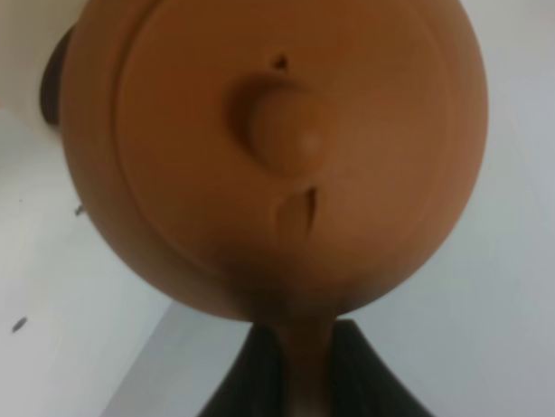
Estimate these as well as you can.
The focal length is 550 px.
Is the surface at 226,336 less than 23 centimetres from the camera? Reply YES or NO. NO
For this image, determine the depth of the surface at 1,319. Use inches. 11.0 inches
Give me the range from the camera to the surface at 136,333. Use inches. 18.2 inches
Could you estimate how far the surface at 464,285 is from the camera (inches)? 17.4 inches
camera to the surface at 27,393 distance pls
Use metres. 0.357 metres
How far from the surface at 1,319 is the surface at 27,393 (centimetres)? 10.3 centimetres
